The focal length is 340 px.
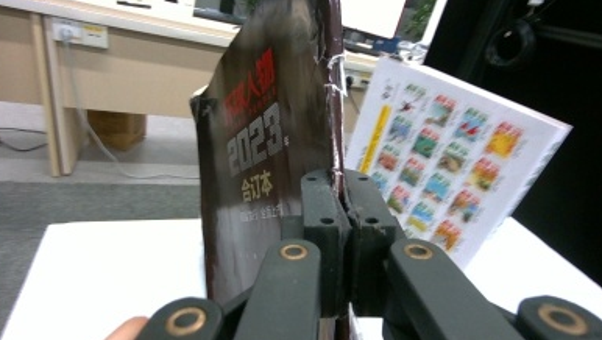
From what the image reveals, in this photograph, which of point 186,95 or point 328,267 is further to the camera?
point 186,95

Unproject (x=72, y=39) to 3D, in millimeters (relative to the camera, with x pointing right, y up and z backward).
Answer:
(-838, 478, -1251)

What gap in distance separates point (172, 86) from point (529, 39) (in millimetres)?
1419

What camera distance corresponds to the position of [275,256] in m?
0.069

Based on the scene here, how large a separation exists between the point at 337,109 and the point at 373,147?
302mm

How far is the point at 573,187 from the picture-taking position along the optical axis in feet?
3.736

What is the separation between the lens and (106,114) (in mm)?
1692

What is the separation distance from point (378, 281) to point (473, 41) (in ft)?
5.297

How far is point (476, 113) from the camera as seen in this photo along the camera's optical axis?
12.41 inches

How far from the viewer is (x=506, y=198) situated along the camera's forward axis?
0.299 m

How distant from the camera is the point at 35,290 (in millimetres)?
324

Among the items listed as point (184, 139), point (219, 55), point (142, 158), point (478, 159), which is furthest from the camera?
point (184, 139)

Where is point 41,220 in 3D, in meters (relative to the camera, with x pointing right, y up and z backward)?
(-0.961, -0.188, -1.255)

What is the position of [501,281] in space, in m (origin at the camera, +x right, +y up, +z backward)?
(0.306, -0.170, -0.506)

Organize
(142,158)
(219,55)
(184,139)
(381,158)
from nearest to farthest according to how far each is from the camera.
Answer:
(381,158) < (219,55) < (142,158) < (184,139)

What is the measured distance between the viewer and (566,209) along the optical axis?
115.4 cm

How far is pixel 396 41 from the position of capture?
6.592 ft

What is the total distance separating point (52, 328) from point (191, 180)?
4.784 ft

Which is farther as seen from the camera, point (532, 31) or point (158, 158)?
point (158, 158)

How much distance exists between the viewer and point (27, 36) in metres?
1.211

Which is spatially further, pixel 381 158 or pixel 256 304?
pixel 381 158

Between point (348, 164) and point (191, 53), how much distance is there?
1.196 meters

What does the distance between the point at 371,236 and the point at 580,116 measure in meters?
1.421
